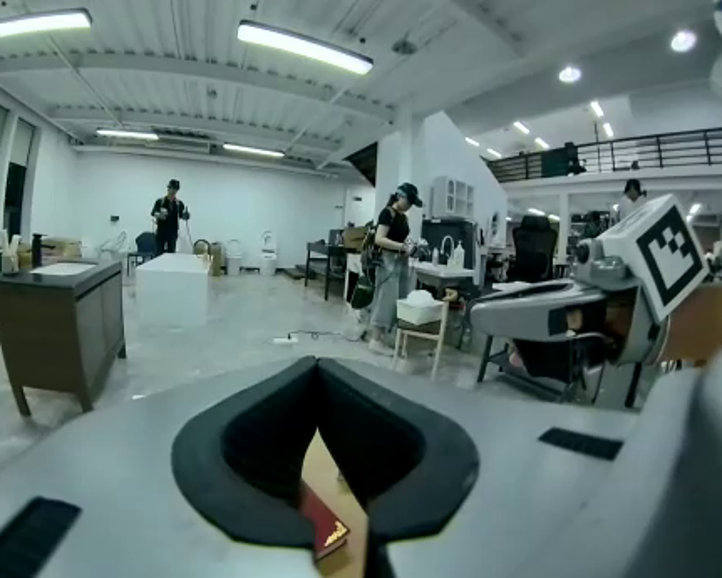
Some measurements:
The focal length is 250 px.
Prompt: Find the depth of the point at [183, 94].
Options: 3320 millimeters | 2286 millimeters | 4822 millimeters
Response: 2286 millimeters

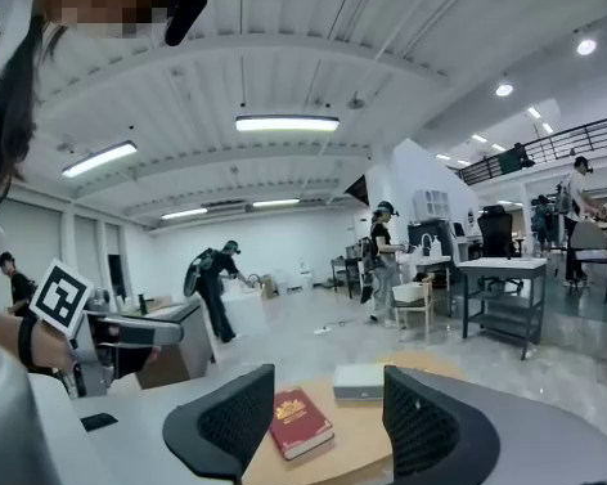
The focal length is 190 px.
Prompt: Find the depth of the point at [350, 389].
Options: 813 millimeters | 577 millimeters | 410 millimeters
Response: 577 millimeters

